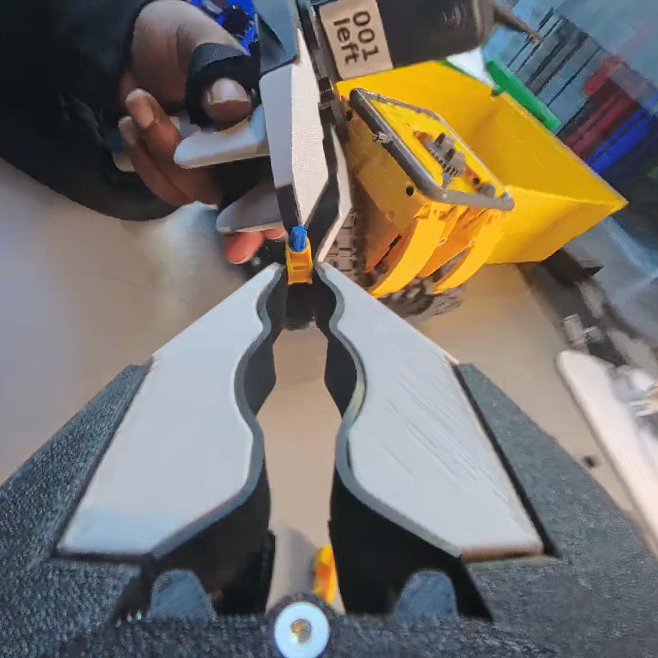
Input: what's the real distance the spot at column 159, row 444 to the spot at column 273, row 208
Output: As the crow flies, the spot at column 159, row 444 to the spot at column 273, row 208 is 14 centimeters.
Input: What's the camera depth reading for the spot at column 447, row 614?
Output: Along the camera's viewing axis, the spot at column 447, row 614 is 6 centimeters out.
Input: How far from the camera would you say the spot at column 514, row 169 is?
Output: The spot at column 514, row 169 appears at a camera distance of 62 centimeters.
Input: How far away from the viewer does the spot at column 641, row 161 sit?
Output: From the look of it, the spot at column 641, row 161 is 430 centimeters from the camera.
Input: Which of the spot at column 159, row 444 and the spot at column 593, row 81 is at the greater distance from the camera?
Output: Comparing the spot at column 593, row 81 and the spot at column 159, row 444, the more distant object is the spot at column 593, row 81.
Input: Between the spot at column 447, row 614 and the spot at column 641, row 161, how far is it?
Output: The straight-line distance between the spot at column 641, row 161 and the spot at column 447, row 614 is 523 centimeters.
